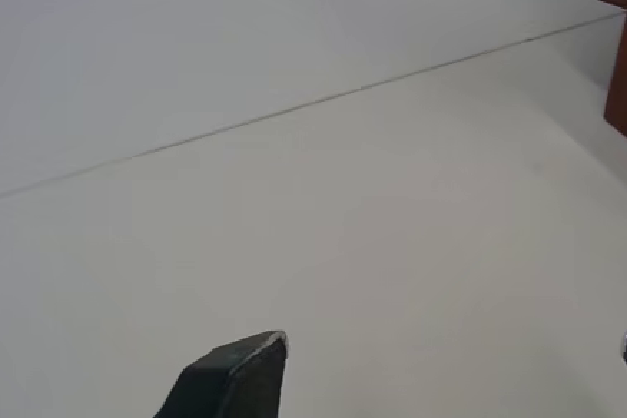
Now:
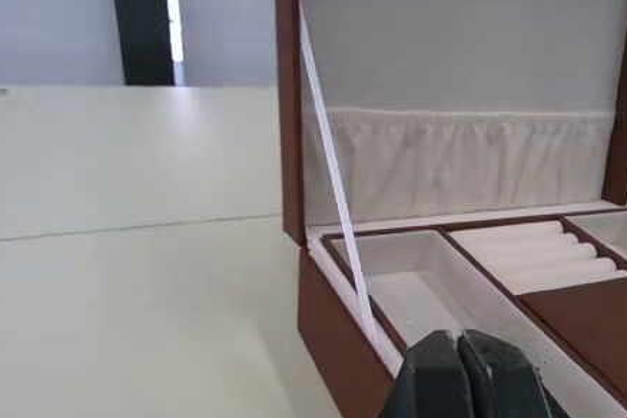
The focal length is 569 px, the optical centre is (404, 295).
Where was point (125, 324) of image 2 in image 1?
[413, 138]
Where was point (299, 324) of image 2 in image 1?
[609, 112]
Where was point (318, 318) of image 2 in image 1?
out of view
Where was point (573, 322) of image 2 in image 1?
out of view
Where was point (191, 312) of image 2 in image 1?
[474, 116]
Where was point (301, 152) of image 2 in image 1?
out of view
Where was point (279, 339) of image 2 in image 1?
[589, 133]
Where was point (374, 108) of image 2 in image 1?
out of view
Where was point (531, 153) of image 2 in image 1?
out of view
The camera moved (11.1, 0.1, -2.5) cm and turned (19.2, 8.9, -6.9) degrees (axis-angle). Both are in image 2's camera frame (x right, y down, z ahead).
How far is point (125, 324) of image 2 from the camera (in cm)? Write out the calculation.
Match in image 1: (413, 138)
Lens distortion: small
Corrected for the turn = (413, 138) rotated by (-19.2, -8.9, 6.9) degrees = (332, 329)
Shift in x = 332 - 125 = 207 px
Pixels from centre = 332 - 404 = -72 px
Depth = (focal length * move right - pixels from centre * move ahead) / shift = (569 * 11.1 - (-72) * (-2.5)) / 207 = (6315.9 - 180) / 207 = 6135.9 / 207 = 29.6 cm
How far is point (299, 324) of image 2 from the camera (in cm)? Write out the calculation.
Match in image 1: (609, 112)
Lens distortion: small
Corrected for the turn = (609, 112) rotated by (-19.2, -8.9, 6.9) degrees = (515, 330)
Shift in x = 515 - 299 = 216 px
Pixels from centre = 515 - 404 = 111 px
Depth = (focal length * move right - pixels from centre * move ahead) / shift = (569 * 11.1 - 111 * (-2.5)) / 216 = (6315.9 - (-277.5)) / 216 = 6593.4 / 216 = 30.5 cm
